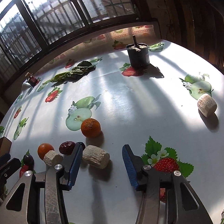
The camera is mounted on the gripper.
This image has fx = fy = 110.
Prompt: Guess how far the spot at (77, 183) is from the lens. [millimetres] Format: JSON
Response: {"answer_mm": 121}

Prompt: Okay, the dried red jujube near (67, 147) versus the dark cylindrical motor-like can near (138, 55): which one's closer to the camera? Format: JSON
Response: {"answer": "dried red jujube"}

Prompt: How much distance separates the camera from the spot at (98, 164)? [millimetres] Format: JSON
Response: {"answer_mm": 115}

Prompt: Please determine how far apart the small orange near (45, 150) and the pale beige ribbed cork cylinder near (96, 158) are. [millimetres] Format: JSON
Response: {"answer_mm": 96}

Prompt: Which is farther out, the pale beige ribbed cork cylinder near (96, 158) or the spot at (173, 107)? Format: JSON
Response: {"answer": "spot at (173, 107)"}

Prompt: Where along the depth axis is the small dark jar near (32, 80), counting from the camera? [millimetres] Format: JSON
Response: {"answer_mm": 505}

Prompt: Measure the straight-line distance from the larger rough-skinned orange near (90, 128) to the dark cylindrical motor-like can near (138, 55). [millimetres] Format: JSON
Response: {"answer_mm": 217}

